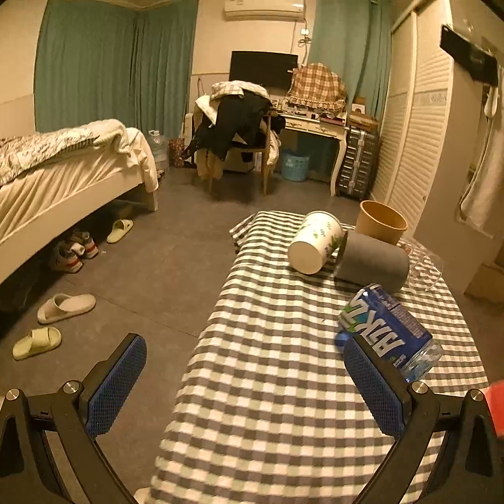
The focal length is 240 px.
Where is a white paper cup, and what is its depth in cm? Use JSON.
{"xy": [314, 247], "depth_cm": 30.4}
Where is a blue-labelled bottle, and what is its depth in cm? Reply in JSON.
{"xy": [386, 333], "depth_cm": 19.0}
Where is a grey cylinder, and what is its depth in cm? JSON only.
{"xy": [371, 262], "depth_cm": 29.0}
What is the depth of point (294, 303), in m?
0.290
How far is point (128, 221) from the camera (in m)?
1.392
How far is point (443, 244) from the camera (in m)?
1.038
